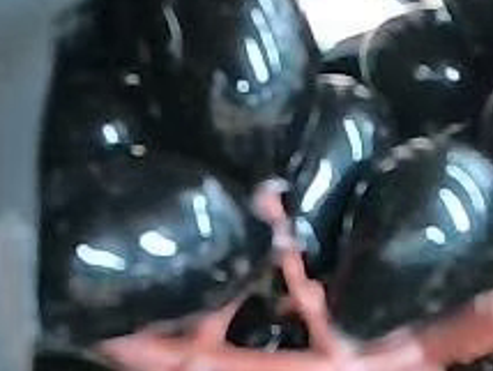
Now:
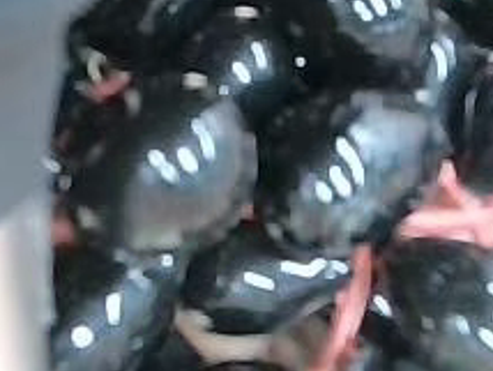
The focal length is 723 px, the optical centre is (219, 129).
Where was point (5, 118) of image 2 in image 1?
on the gripper
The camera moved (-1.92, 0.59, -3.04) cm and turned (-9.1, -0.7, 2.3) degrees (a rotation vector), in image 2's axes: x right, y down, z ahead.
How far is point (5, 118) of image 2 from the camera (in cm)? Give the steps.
Match in image 1: it moves with the camera, so can't triangulate
Depth by eye ≈ 5.9 cm
